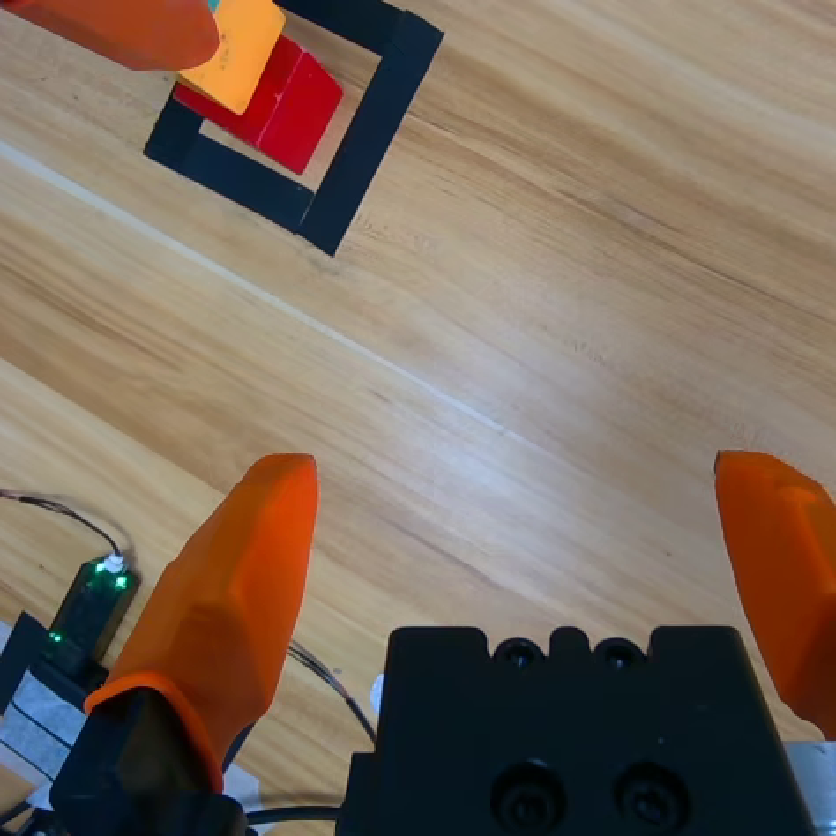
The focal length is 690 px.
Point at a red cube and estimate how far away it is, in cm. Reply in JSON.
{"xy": [288, 115], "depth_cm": 26.4}
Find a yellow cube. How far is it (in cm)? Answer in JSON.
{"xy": [249, 25], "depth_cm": 23.1}
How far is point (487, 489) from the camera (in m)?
0.30
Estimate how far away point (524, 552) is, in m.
0.30
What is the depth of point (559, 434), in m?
0.29
